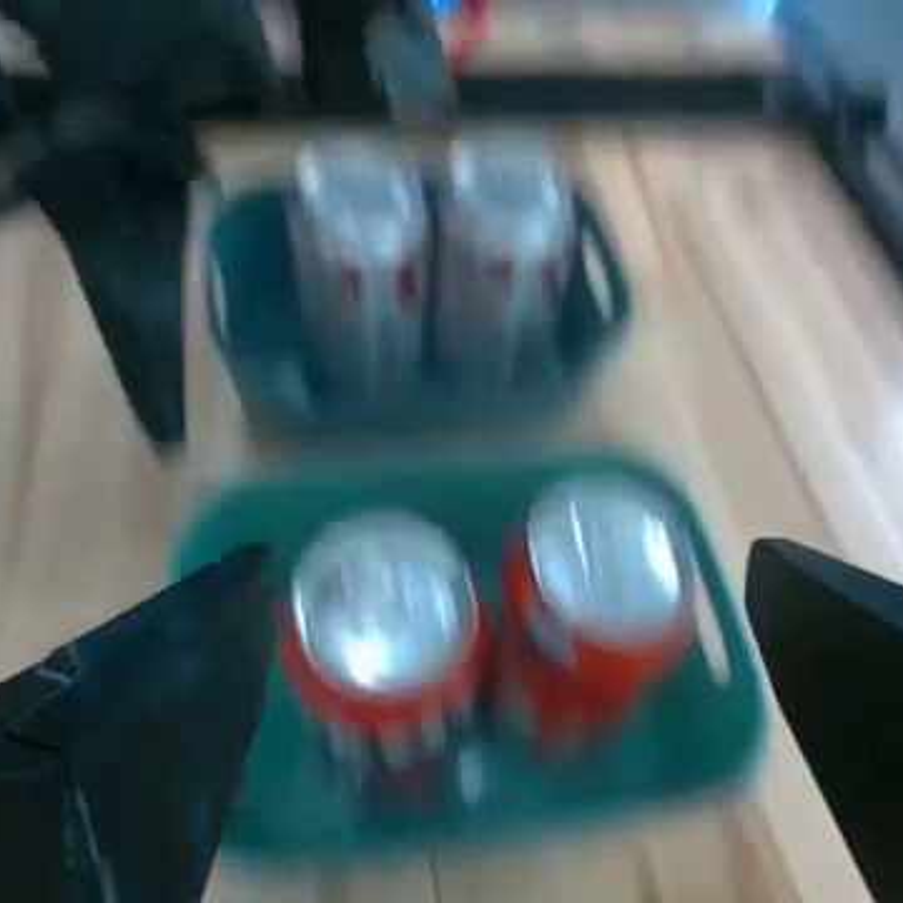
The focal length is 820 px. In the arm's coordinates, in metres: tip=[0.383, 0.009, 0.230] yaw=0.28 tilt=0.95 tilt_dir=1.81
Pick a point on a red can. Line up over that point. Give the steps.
Red can: at (603, 585)
Spot straight below the gripper: (448, 852)
Gap right in the image ≈ 0.042 m
Gap up in the image ≈ 0.063 m
Image right, in the arm's axes = (cos(yaw), sin(yaw)) = (cos(0.28), sin(0.28)) = (0.961, 0.276)
Image up, in the arm's axes = (-sin(yaw), cos(yaw)) = (-0.276, 0.961)
Move = gap right × image right + gap up × image up = 0.042 × (0.961, 0.276) + 0.063 × (-0.276, 0.961) = (0.023, 0.072) m
New position = tip + move = (0.383, 0.009) + (0.023, 0.072) = (0.406, 0.081) m
Distance to move = √(0.023² + 0.072²) = 0.076 m
Lined up to begin with (within 0.02 m)? 0.076 ≥ 0.02, so no
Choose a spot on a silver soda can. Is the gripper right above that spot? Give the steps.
Silver soda can: at (357, 227)
Spot straight below the gripper: (448, 852)
Gap right in the image ≈ -0.048 m
Gap up in the image ≈ 0.237 m
Image right, in the arm's axes = (cos(yaw), sin(yaw)) = (cos(0.28), sin(0.28)) = (0.961, 0.276)
Image up, in the arm's axes = (-sin(yaw), cos(yaw)) = (-0.276, 0.961)
Move = gap right × image right + gap up × image up = -0.048 × (0.961, 0.276) + 0.237 × (-0.276, 0.961) = (-0.112, 0.215) m
New position = tip + move = (0.383, 0.009) + (-0.112, 0.215) = (0.271, 0.224) m
Distance to move = √((-0.112)² + 0.215²) = 0.242 m
Lined up (within 0.02 m)? 0.242 ≥ 0.02, so no
